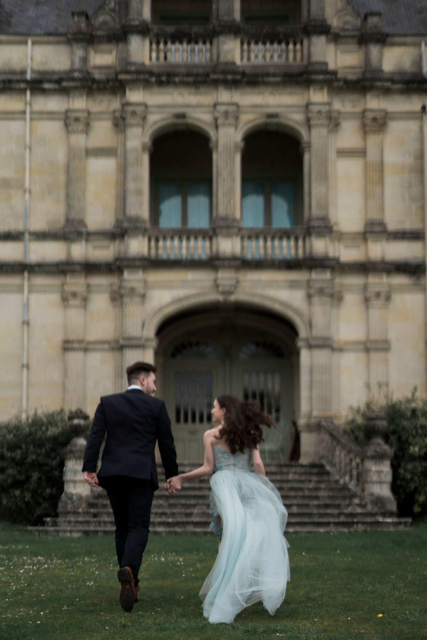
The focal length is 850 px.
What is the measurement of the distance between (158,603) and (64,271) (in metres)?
12.6

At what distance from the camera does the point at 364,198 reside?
19.5 meters

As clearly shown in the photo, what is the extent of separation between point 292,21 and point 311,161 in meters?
4.34

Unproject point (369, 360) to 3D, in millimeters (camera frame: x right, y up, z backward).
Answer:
(3431, -882, -18781)

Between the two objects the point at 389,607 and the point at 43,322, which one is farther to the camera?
the point at 43,322

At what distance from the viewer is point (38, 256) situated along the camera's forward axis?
1919 centimetres

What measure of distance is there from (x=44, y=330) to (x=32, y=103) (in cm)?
531

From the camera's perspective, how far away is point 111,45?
19.9 metres

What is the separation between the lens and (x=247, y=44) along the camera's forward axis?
19.8 m

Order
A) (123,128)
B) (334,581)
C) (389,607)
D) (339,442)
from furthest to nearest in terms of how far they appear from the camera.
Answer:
(123,128), (339,442), (334,581), (389,607)

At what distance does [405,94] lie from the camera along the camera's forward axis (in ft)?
65.0

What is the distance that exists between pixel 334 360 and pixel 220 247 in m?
3.52

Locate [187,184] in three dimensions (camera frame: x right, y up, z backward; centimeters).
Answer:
(-64, 338, -2122)

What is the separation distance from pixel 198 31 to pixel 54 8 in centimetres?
414

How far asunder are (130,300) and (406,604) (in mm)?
12349

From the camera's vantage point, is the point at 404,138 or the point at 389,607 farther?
the point at 404,138

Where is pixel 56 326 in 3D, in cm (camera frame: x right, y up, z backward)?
(-349, -15, -1897)

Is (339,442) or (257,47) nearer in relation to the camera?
(339,442)

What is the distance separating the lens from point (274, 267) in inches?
744

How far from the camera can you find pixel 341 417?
18.4 m

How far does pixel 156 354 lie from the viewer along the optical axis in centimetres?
2062

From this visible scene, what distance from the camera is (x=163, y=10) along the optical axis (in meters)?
21.1

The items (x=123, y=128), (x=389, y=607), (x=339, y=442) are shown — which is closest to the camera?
(x=389, y=607)
